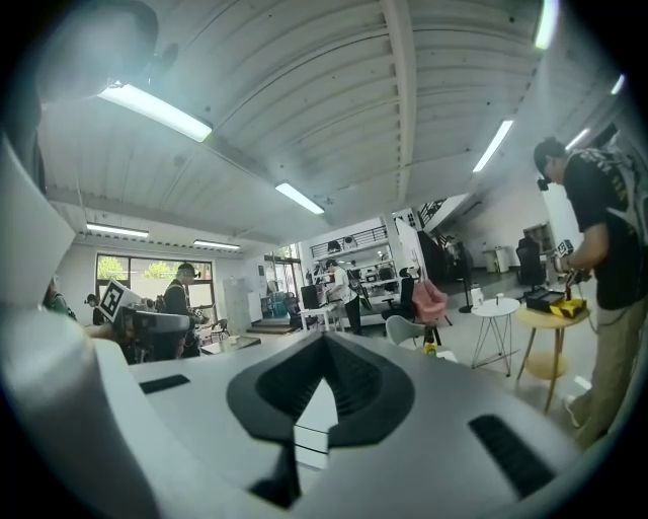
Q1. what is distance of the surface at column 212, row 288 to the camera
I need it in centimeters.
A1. About 444.0 centimeters.

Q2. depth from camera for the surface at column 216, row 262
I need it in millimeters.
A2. About 4488 millimeters.

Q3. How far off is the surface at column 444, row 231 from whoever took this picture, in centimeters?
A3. About 468.1 centimeters.

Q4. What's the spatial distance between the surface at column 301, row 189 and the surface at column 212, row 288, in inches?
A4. About 176.3 inches.

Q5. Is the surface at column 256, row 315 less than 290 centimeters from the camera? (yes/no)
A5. No.

